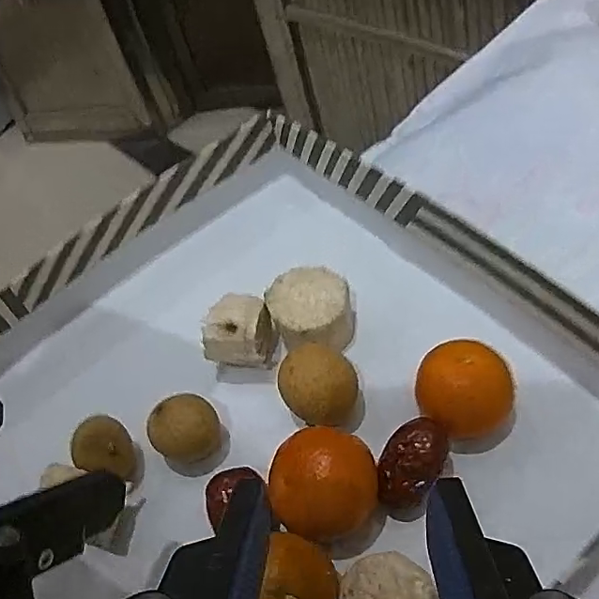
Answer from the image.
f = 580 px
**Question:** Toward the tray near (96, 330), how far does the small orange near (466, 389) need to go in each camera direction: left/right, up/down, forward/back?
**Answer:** left 0.148 m; up 0.021 m; forward 0.074 m

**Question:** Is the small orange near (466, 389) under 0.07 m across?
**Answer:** yes

